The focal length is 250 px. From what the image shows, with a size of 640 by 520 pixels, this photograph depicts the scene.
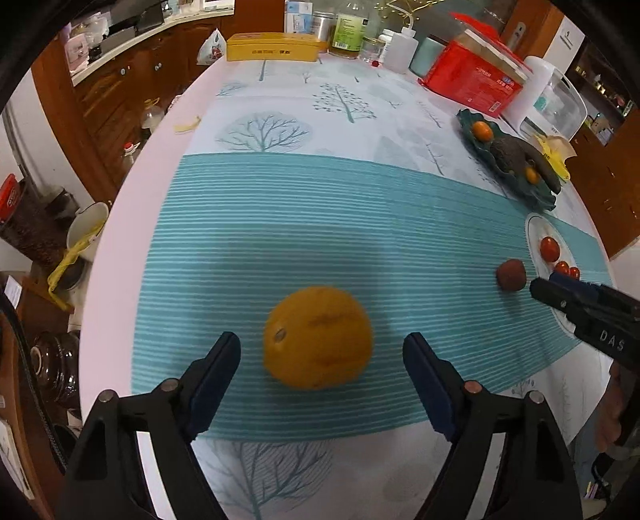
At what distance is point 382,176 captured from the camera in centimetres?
21.9

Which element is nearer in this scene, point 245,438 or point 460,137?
point 245,438

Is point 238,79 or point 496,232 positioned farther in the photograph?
point 238,79

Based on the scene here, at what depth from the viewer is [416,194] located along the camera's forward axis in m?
0.218

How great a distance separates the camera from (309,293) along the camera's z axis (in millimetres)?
112

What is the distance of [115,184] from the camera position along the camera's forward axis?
2.597 feet

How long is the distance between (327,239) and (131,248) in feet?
0.502

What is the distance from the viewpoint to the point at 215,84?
10.59 inches

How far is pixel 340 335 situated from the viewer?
10.5 cm

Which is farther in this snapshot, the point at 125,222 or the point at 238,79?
the point at 238,79

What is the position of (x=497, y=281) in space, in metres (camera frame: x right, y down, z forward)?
(0.173, 0.010, 0.193)

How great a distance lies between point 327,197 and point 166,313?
150 mm

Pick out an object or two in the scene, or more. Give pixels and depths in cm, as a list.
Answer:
- large orange fruit (318, 338): 10.3 cm

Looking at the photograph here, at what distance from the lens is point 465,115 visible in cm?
32.3

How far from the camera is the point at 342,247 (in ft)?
0.580

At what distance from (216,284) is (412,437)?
6.47 inches

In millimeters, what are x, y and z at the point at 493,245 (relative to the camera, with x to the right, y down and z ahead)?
(186, -27, 213)

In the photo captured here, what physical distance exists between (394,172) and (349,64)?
377mm
